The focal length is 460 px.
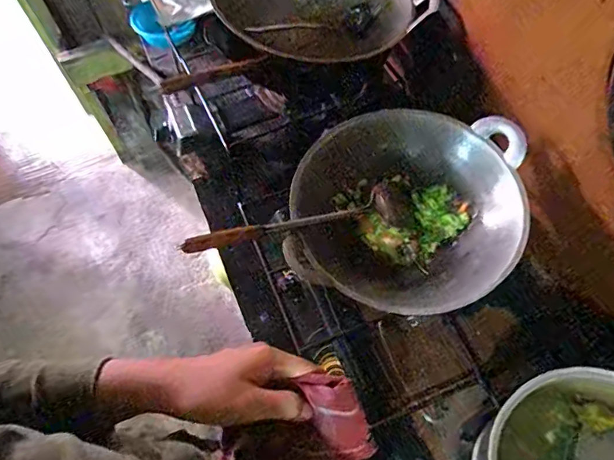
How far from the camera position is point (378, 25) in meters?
0.95

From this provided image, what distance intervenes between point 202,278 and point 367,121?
1.01 m

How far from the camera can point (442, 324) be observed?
75.7 cm

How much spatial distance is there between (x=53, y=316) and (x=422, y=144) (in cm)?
137.4

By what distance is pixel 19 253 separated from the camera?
1693mm

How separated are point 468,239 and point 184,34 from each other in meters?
0.89

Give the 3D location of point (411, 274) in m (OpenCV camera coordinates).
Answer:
(0.168, 0.070, 0.753)

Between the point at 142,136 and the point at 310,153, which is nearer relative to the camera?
the point at 310,153

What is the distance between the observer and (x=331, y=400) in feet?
1.16

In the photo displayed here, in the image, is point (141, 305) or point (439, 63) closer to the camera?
point (439, 63)

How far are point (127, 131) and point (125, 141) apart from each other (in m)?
0.07

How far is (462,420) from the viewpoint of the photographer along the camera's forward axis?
2.235ft

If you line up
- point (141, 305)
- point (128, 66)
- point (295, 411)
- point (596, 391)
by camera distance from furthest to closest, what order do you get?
1. point (141, 305)
2. point (128, 66)
3. point (596, 391)
4. point (295, 411)

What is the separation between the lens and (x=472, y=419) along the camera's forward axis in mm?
680

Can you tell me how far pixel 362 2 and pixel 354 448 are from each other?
2.878 feet

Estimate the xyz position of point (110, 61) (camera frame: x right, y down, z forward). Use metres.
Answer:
(-0.572, -0.493, 1.340)

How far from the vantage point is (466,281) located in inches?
27.52

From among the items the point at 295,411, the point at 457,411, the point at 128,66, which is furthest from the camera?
the point at 128,66

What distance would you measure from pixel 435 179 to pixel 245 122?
0.45m

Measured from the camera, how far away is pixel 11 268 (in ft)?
5.51

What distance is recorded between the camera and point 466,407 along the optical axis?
0.69 metres

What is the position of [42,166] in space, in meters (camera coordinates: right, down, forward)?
(-1.217, -0.296, 2.116)

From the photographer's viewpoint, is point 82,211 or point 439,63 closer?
point 439,63
